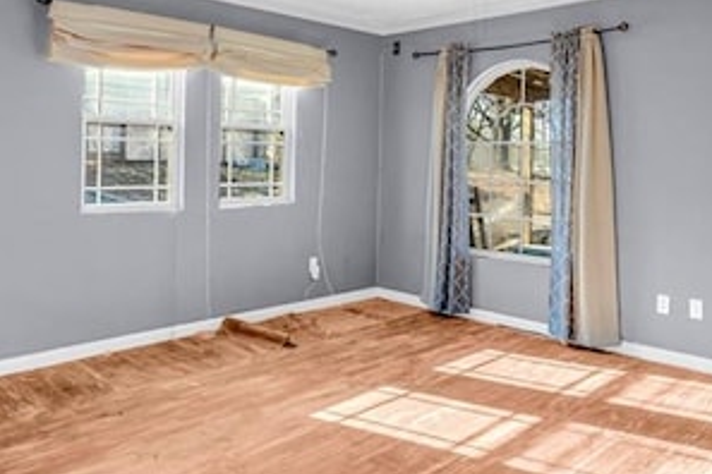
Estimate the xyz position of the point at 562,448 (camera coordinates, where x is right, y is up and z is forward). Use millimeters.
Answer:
(941, -946, 3201)

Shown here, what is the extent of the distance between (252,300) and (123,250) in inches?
45.0

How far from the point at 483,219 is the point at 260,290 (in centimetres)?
188

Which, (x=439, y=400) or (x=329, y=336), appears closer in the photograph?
(x=439, y=400)

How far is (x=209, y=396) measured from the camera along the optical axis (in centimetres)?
384

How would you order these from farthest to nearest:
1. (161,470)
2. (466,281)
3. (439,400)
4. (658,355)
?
(466,281), (658,355), (439,400), (161,470)

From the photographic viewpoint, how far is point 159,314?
482cm

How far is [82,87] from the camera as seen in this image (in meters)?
4.30

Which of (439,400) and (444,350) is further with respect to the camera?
(444,350)

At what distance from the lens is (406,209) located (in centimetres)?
602

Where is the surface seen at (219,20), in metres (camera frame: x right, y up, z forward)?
(-0.99, 1.60, 4.86)

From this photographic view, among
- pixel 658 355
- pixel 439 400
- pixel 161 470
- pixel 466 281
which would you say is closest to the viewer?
pixel 161 470

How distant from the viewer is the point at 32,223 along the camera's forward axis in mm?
4187

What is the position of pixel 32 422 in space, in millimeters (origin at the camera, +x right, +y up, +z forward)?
(-1558, -874, 3477)

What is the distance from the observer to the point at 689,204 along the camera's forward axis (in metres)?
4.28

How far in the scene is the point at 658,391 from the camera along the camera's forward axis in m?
3.94

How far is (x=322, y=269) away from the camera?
5846 millimetres

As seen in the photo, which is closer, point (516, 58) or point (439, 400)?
point (439, 400)

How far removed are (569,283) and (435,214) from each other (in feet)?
4.22

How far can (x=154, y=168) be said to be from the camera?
15.6 feet

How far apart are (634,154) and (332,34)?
263cm

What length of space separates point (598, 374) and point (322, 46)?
3.27 m

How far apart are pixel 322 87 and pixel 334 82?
0.54 feet
